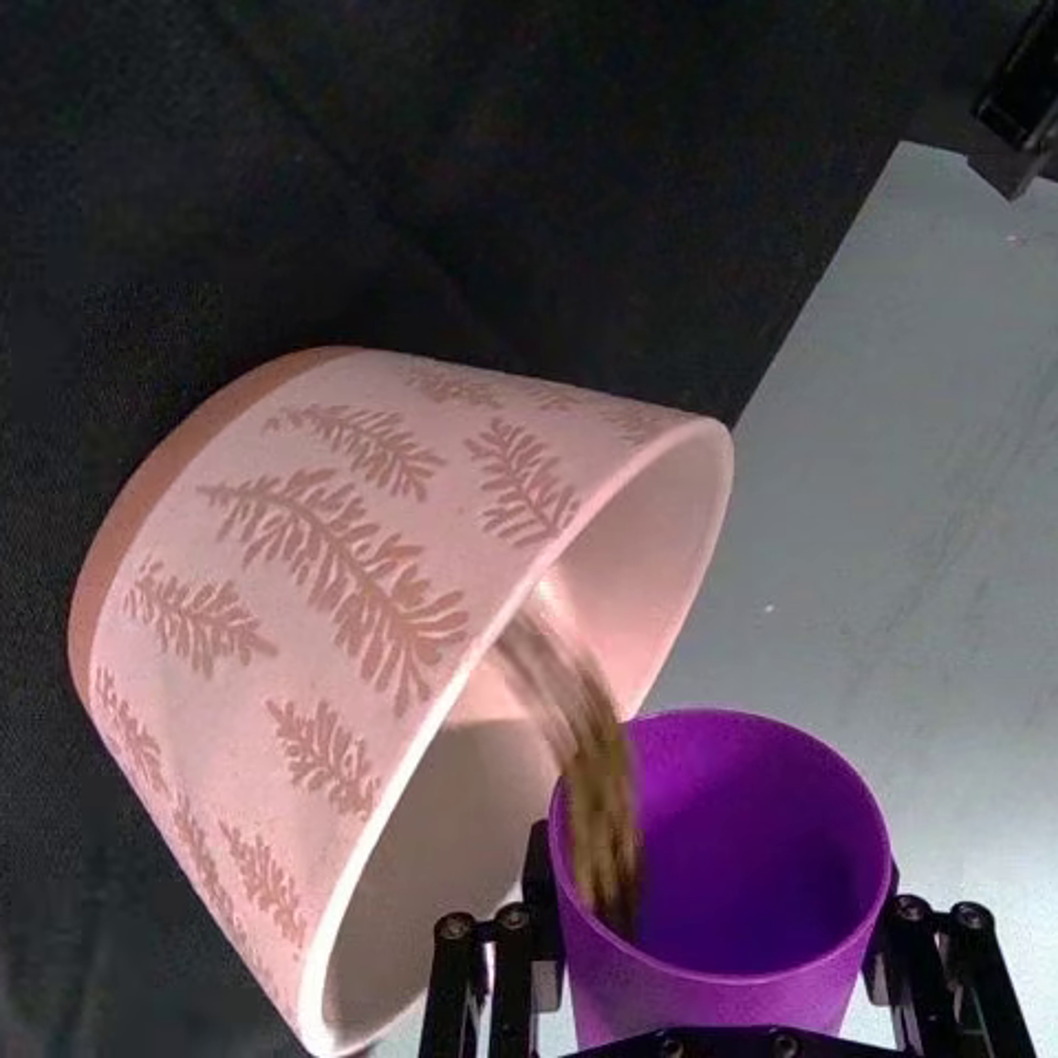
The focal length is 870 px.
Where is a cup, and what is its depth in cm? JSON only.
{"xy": [305, 578], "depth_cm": 12.5}
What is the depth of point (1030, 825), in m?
0.699
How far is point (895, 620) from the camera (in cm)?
74.6
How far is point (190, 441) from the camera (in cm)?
14.7
